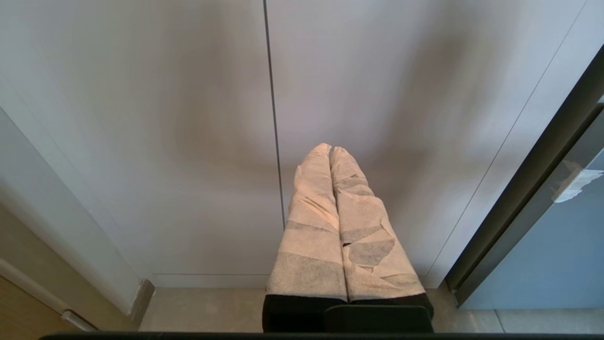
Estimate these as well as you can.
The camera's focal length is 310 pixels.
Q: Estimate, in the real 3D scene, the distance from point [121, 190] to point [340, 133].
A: Looks like 46.3 cm.
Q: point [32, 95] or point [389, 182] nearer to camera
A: Point [32, 95] is closer to the camera.
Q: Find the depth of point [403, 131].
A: 57.5 cm.
